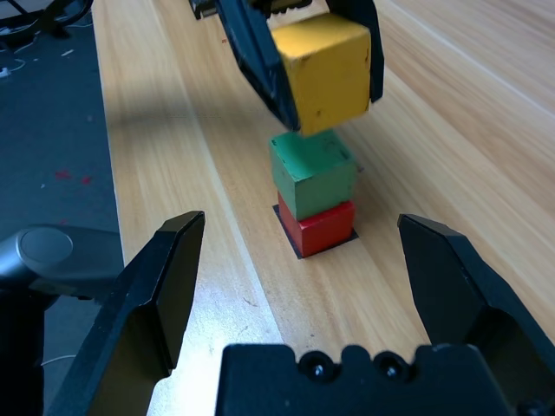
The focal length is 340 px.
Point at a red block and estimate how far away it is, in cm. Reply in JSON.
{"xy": [317, 228], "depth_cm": 22.6}
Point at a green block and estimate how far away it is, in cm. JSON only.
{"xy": [314, 172], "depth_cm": 19.2}
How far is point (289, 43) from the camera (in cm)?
15.9
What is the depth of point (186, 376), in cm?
20.9
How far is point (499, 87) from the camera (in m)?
0.331
